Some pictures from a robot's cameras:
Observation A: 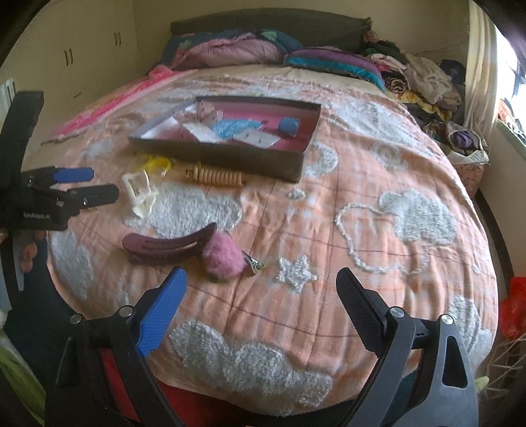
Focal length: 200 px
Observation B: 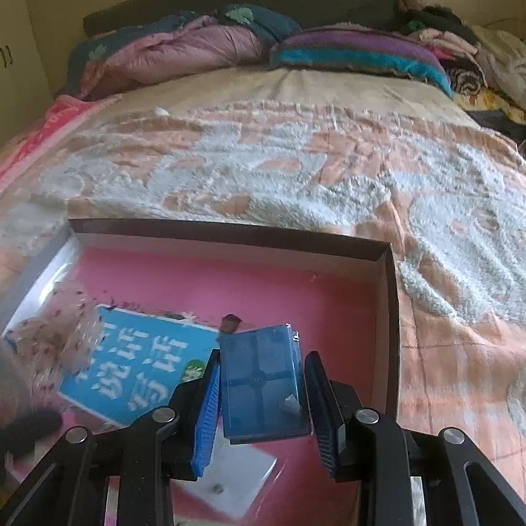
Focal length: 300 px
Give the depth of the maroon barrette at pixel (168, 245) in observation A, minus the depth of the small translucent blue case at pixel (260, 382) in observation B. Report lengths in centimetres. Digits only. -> 8.0
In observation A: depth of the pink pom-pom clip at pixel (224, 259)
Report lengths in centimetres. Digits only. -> 15.3
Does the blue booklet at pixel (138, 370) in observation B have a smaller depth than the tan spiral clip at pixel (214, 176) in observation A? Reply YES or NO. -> YES.
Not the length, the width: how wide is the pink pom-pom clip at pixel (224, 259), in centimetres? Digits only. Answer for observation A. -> 3.8
